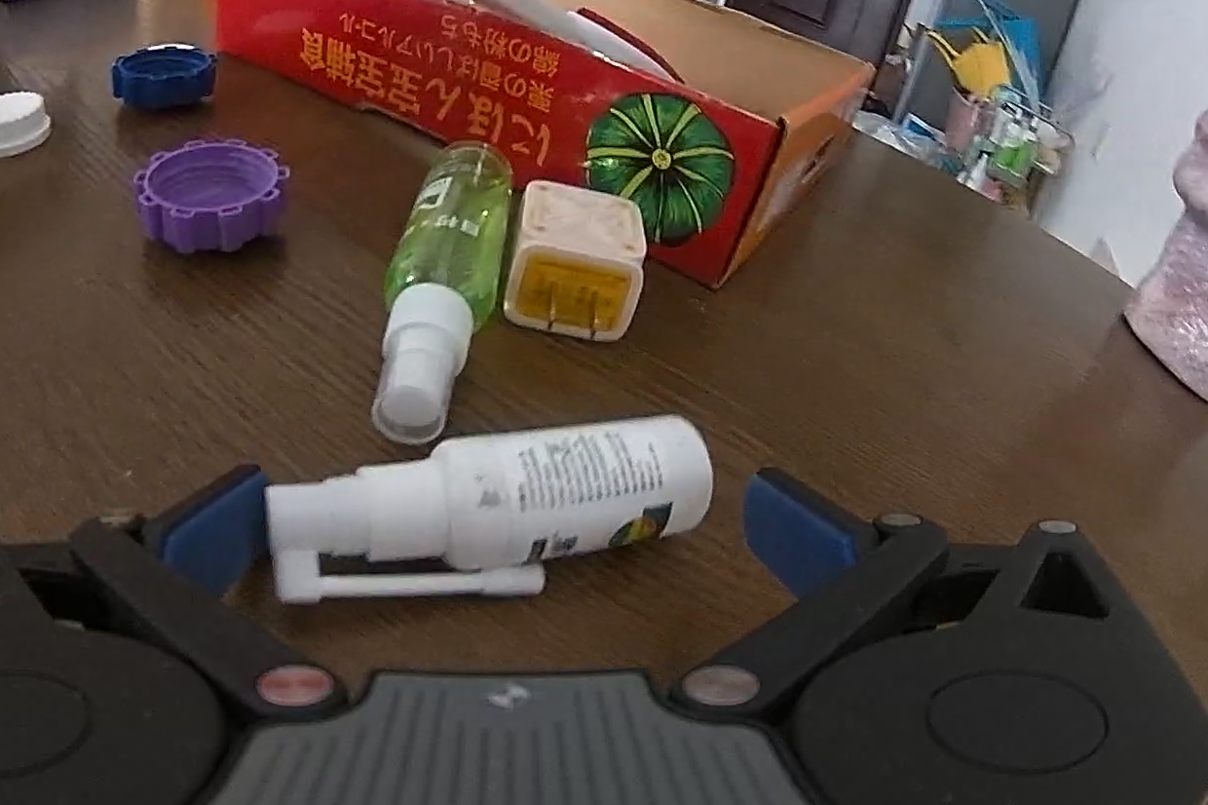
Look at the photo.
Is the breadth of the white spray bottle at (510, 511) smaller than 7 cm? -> Yep.
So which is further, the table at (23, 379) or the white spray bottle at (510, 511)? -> The table.
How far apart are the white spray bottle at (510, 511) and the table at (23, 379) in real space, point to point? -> 13.8 cm.
